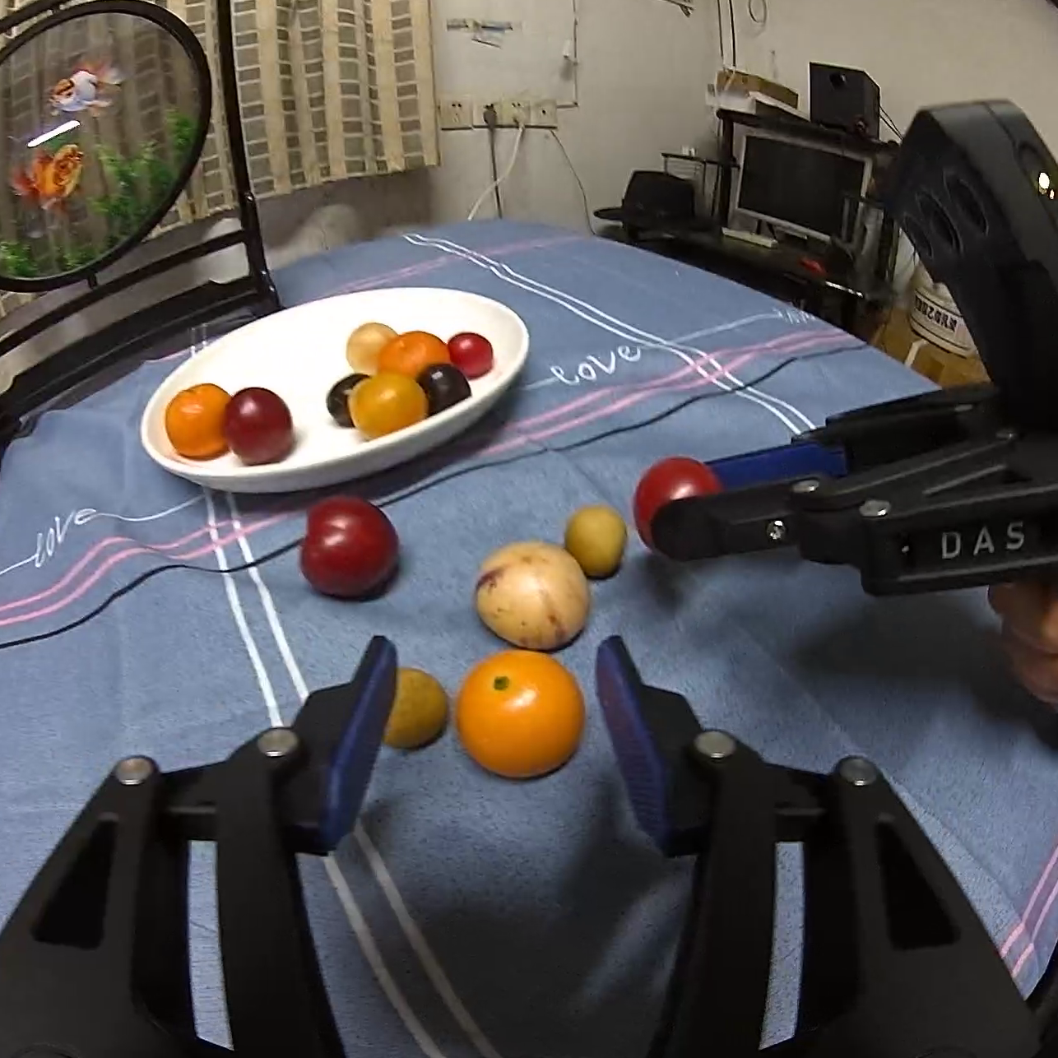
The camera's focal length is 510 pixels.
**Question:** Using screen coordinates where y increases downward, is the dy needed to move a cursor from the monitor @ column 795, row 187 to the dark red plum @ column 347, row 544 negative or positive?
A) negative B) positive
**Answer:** B

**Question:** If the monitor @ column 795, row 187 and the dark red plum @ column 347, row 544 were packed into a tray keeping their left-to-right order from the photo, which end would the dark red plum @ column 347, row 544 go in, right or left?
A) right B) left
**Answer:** B

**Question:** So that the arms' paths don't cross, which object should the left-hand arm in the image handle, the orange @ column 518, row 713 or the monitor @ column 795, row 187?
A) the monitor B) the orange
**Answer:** B

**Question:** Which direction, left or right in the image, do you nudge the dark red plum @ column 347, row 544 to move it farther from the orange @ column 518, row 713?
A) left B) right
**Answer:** A

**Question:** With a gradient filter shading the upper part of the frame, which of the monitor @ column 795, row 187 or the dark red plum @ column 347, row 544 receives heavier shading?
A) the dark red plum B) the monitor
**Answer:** B

